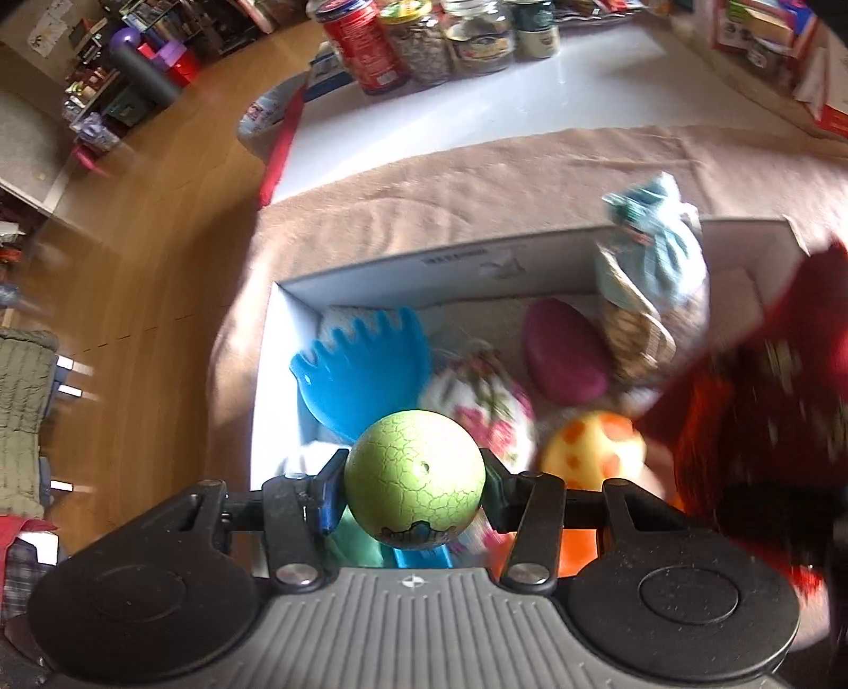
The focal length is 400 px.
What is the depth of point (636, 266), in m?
0.144
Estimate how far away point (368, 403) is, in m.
0.250
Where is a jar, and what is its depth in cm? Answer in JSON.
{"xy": [422, 51], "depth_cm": 34.8}
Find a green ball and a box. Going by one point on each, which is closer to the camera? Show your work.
Green ball: pixel (413, 472), depth ~ 10.3 cm
Box: pixel (740, 245), depth ~ 16.6 cm
Comparison: 10.3 < 16.6
Closer: green ball
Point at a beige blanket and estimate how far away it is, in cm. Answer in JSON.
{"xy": [543, 183], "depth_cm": 31.4}
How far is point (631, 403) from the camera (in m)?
0.198
